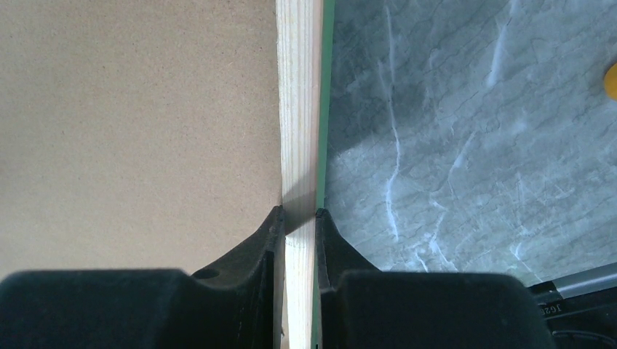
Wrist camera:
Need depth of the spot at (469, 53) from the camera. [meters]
0.133

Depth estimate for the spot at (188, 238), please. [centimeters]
22.0

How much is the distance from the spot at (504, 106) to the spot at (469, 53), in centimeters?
3.1

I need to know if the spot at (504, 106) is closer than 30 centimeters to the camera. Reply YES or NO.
YES

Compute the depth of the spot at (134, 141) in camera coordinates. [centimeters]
18.2

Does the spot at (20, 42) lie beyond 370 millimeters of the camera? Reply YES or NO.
NO

